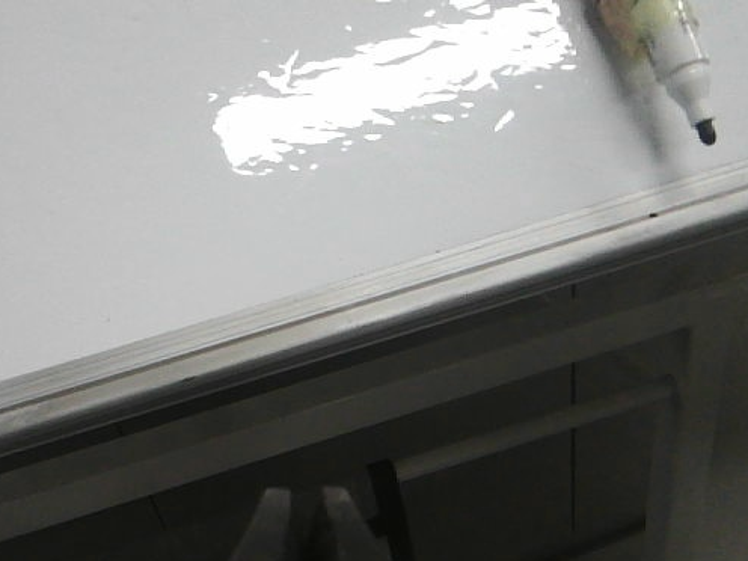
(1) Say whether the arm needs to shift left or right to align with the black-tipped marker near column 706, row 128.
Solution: right
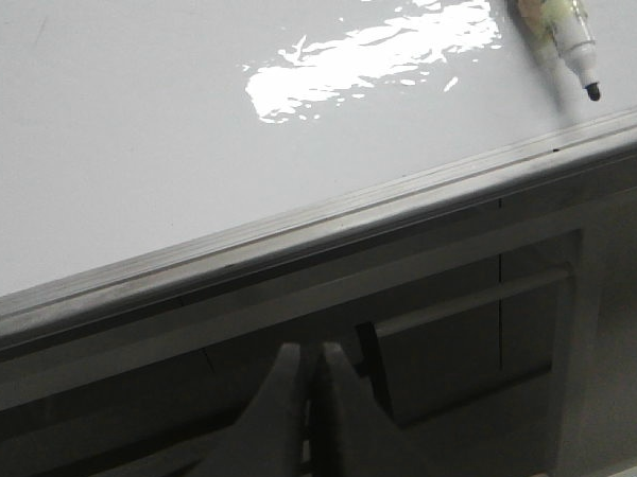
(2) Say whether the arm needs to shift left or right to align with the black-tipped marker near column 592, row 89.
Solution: right
